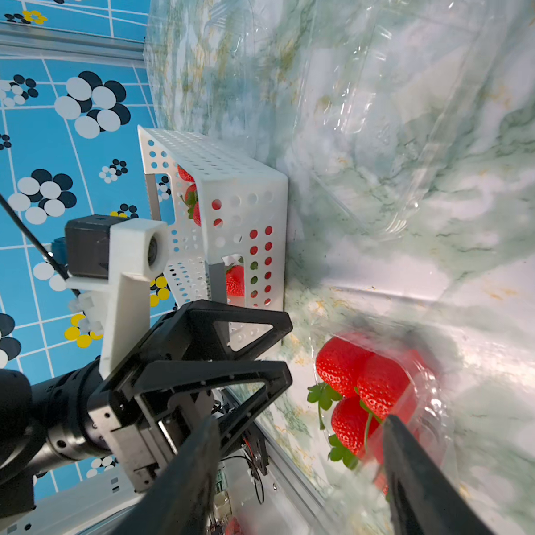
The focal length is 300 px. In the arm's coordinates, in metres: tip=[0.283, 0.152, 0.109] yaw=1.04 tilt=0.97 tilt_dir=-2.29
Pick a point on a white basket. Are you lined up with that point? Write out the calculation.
White basket: at (241, 188)
Going straight down, the gripper lands at: (458, 335)
Error right in the picture ~ -0.143 m
Error up in the picture ~ 0.060 m
Picture right, in the arm's axes = (cos(yaw), sin(yaw)) = (cos(1.04), sin(1.04)) = (0.506, 0.862)
Picture up, in the arm's axes = (-sin(yaw), cos(yaw)) = (-0.862, 0.506)
Move = error right * picture right + error up * picture up = -0.143 * (0.506, 0.862) + 0.060 * (-0.862, 0.506) = (-0.124, -0.093) m
Goal = tip + move = (0.283, 0.152) + (-0.124, -0.093) = (0.159, 0.059) m
Distance to move = sqrt((-0.124)**2 + (-0.093)**2) = 0.155 m
Lined up (within 0.02 m)? 0.155 >= 0.02, so no
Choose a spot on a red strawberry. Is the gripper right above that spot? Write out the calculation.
Red strawberry: at (342, 359)
Going straight down, the gripper lands at: (458, 335)
Error right in the picture ~ -0.057 m
Error up in the picture ~ -0.037 m
Picture right, in the arm's axes = (cos(yaw), sin(yaw)) = (cos(1.04), sin(1.04)) = (0.506, 0.862)
Picture up, in the arm's axes = (-sin(yaw), cos(yaw)) = (-0.862, 0.506)
Move = error right * picture right + error up * picture up = -0.057 * (0.506, 0.862) + (-0.037) * (-0.862, 0.506) = (0.003, -0.068) m
Goal = tip + move = (0.283, 0.152) + (0.003, -0.068) = (0.286, 0.084) m
Distance to move = sqrt(0.003**2 + (-0.068)**2) = 0.068 m
Lined up (within 0.02 m)? 0.068 >= 0.02, so no
